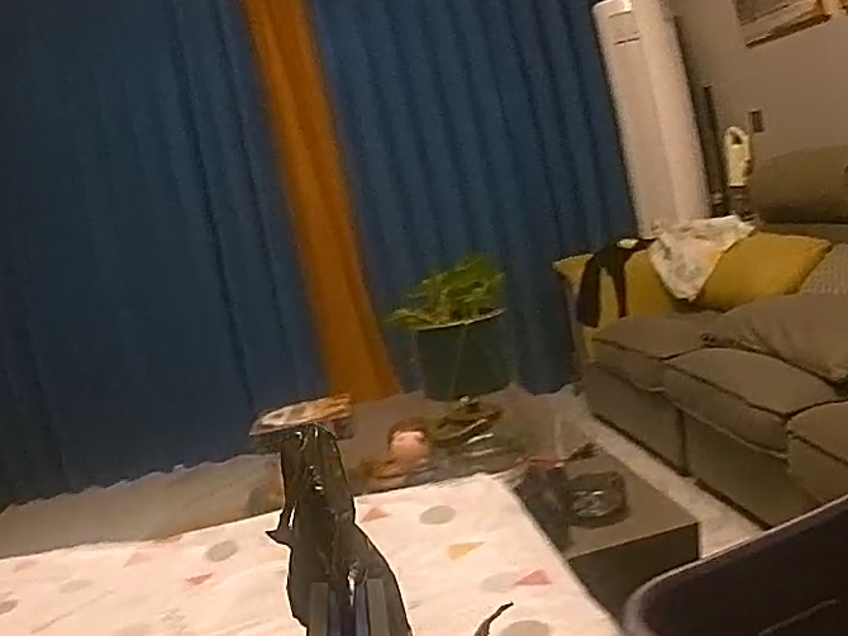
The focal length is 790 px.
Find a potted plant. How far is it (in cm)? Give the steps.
Position in the image: (449, 314)
Opposite edges: (416, 354), (504, 311)
Apparent span = √((504 - 416)² + (354 - 311)²) = 98 px
Real span ≈ 19.5 cm
Depth = focal length × real span / apparent span = 790 × 19.5 / 98 = 157.2 cm
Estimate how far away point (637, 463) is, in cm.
246.2
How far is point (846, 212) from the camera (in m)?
2.12
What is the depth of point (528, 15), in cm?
323.7
